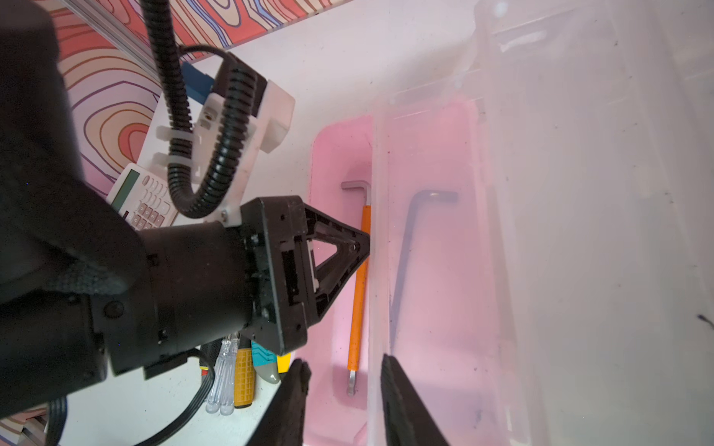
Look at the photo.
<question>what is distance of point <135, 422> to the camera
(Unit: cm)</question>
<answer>33.3 centimetres</answer>
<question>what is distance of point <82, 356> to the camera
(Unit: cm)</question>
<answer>8.1 centimetres</answer>
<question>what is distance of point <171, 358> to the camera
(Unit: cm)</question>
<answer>10.6 centimetres</answer>
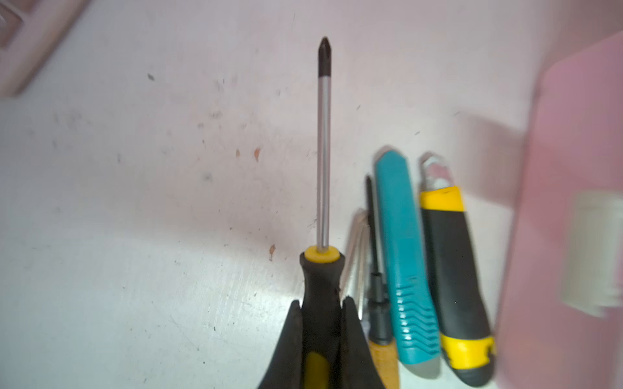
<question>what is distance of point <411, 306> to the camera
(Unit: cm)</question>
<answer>15.3 centimetres</answer>
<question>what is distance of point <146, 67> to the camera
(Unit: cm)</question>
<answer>13.6 centimetres</answer>
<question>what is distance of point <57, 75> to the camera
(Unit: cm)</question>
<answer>13.0 centimetres</answer>
